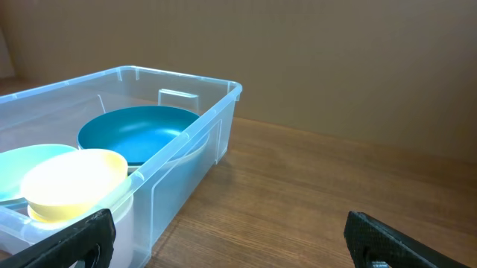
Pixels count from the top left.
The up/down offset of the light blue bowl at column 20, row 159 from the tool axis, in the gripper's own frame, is 93 mm down.
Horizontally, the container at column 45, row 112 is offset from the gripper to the left.
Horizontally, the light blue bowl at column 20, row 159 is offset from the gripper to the left.
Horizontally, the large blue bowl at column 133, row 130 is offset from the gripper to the left.
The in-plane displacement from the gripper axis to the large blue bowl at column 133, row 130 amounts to 196 mm left and 113 mm down.
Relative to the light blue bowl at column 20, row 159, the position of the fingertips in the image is lower.
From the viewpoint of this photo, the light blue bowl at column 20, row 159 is 318 mm away.
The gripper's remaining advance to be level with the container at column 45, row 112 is 270 mm.
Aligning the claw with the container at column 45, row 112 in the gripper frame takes 291 mm left and 51 mm down.
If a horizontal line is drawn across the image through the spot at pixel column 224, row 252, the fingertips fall above it.
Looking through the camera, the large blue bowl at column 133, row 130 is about 453 mm away.
